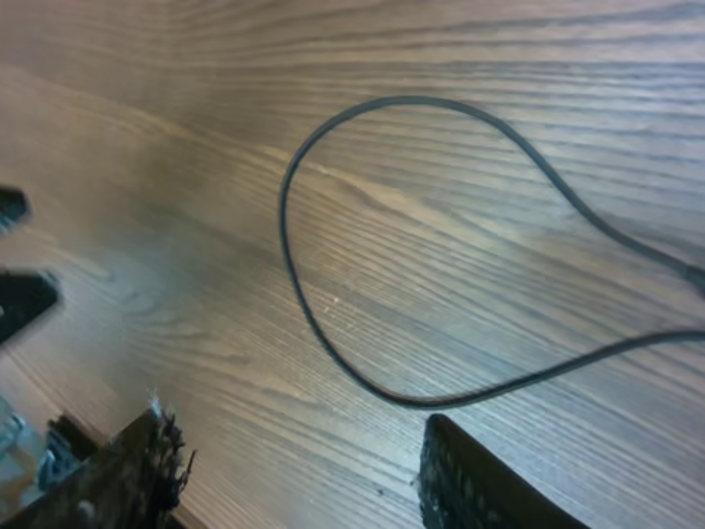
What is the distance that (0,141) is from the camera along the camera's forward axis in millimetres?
533

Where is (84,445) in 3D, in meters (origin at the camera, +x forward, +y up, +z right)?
(0.497, -0.200, -0.296)

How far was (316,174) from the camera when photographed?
32.9cm

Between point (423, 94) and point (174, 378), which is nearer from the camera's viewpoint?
point (423, 94)

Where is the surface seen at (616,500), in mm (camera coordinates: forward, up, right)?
(267, -126, 139)

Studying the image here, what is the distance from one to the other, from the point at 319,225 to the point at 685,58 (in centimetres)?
21.3

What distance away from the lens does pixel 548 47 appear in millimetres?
255

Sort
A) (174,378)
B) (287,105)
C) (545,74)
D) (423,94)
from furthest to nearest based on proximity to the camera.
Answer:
(174,378)
(287,105)
(423,94)
(545,74)

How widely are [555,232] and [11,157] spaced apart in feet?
1.924

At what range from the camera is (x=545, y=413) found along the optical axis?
0.279 meters

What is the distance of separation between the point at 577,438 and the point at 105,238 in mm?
428

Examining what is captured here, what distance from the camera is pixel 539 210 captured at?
0.267 meters

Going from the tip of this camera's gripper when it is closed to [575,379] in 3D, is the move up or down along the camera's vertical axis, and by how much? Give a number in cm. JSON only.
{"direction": "down", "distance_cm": 2.8}

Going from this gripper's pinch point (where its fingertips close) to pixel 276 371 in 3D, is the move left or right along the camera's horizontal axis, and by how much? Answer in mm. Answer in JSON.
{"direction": "left", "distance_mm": 50}

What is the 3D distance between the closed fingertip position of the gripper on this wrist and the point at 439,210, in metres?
0.217

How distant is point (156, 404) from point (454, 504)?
1.411 feet

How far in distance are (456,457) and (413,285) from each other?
23.0 cm

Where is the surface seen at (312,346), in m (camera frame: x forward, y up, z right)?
(0.349, -0.060, -0.030)

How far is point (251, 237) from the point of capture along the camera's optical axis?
363 millimetres

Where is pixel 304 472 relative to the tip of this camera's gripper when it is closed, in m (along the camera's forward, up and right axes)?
(0.272, -0.127, -0.028)

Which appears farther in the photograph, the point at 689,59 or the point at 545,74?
the point at 545,74

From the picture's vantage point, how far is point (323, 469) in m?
0.358

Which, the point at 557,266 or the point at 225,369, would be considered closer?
the point at 557,266

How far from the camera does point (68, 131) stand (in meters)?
0.463

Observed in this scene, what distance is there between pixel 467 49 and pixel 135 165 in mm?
301

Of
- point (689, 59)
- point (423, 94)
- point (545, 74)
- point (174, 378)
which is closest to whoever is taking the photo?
point (689, 59)

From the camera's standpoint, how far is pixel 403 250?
0.306m
